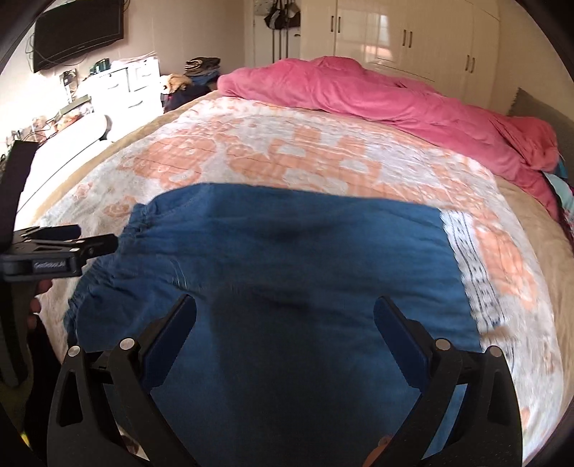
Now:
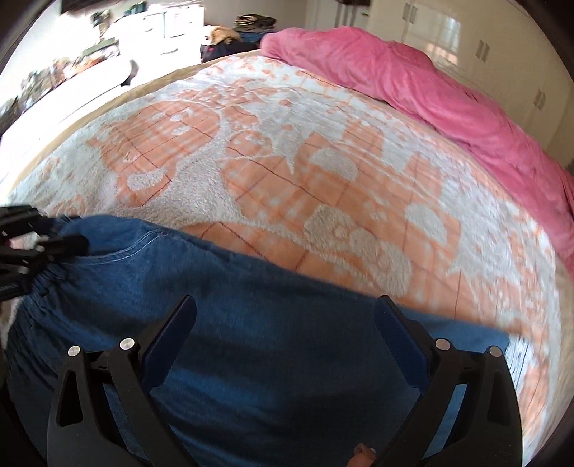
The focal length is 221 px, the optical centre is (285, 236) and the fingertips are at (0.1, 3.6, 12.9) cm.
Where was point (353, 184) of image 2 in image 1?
[305, 157]
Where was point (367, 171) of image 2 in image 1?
[311, 150]
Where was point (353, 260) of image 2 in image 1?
[312, 185]
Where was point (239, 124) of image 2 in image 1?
[228, 142]
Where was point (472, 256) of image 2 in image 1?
[391, 176]
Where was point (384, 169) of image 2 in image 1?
[322, 148]
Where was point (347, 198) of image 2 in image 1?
[302, 163]
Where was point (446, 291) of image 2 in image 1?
[375, 192]
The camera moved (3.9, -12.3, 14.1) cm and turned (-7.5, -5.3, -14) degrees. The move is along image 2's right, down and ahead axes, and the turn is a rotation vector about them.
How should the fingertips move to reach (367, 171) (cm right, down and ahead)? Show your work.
Same point in image 1: (311, 150)
Lens distortion: small
With the camera's turn undone = (311, 150) rotated by (7.5, 5.3, 14) degrees = (360, 125)
Parallax in y = 125 - 171 = -46 px
Pixels from centre = 125 - 236 = -111 px
Depth = (focal length · move down - pixels from centre · move ahead) / parallax = (221 · (-12.3) - (-111) · 14.1) / (-46) = (-2718.3 - (-1565.1)) / (-46) = -1153.2 / (-46) = 25.1 cm
Right of the camera ≈ 10.1 cm
Down from the camera ≈ -8.0 cm
Offset = (right, down, depth) - fingertips = (10.1, -8.0, 25.1) - (0.1, 3.6, 12.9) = (10.0, -11.6, 12.2) cm
Would the fingertips close on that exact spot? no
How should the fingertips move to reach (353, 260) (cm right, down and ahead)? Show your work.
Same point in image 1: (312, 185)
Lens distortion: small
With the camera's turn undone = (312, 185) rotated by (7.5, 5.3, 14) degrees = (350, 164)
Parallax in y = 164 - 260 = -96 px
Pixels from centre = 164 - 236 = -72 px
Depth = (focal length · move down - pixels from centre · move ahead) / parallax = (221 · (-12.3) - (-72) · 14.1) / (-96) = (-2718.3 - (-1015.2)) / (-96) = -1703.1 / (-96) = 17.7 cm
Right of the camera ≈ 5.7 cm
Down from the camera ≈ 2.0 cm
Offset = (right, down, depth) - fingertips = (5.7, 2.0, 17.7) - (0.1, 3.6, 12.9) = (5.6, -1.6, 4.8) cm
Would the fingertips close on that exact spot? no
